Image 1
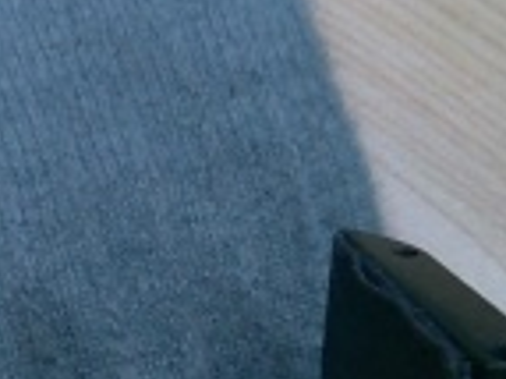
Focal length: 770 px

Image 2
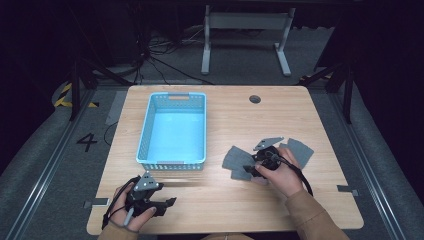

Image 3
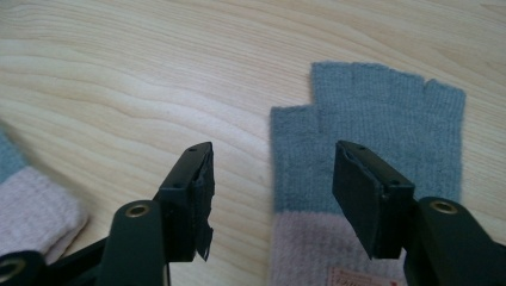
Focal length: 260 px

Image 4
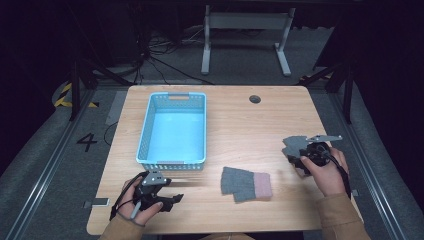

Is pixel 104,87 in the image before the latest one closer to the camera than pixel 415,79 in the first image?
no
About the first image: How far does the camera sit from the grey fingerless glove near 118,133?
approximately 14.0 centimeters
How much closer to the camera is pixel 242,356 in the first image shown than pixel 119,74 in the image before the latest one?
5.9 centimeters
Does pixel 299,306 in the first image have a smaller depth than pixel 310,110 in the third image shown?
yes
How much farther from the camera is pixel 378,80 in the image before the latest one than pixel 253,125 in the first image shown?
2.3 centimeters
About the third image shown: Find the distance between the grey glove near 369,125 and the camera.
approximately 15.2 centimeters
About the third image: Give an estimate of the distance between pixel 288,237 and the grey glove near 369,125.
approximately 8.0 centimeters
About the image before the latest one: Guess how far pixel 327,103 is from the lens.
approximately 16.3 centimeters
